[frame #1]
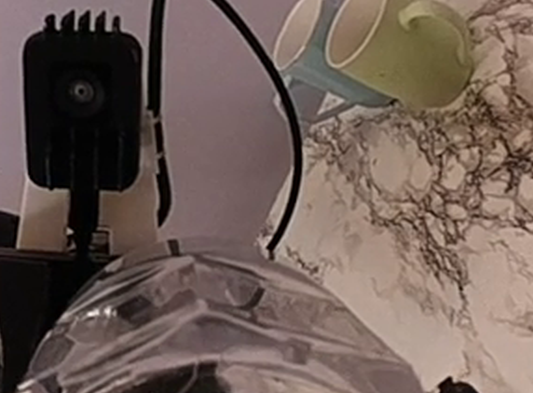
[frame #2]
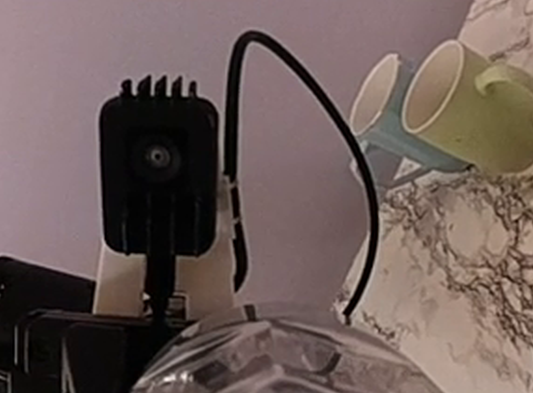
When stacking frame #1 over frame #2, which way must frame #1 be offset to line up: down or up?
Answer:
down
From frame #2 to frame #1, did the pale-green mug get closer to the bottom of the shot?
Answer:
no
